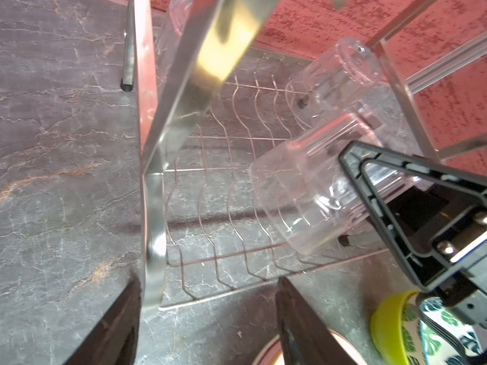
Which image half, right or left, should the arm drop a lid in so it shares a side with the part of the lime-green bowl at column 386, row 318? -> right
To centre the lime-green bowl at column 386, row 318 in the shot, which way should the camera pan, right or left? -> right
